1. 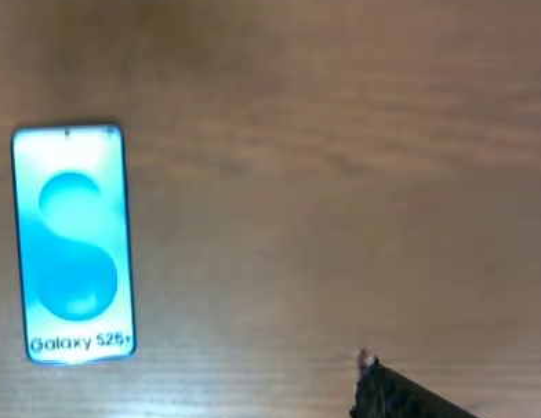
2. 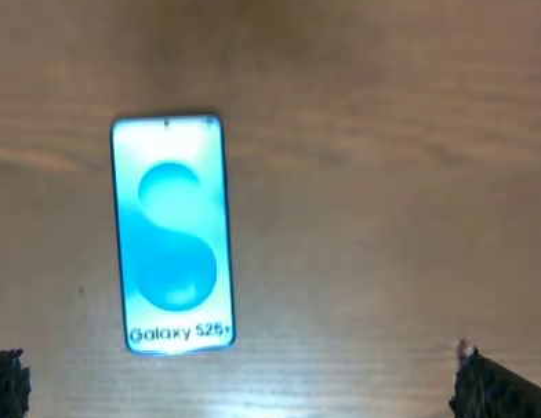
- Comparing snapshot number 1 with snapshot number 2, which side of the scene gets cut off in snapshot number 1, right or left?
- left
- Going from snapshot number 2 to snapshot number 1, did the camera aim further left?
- no
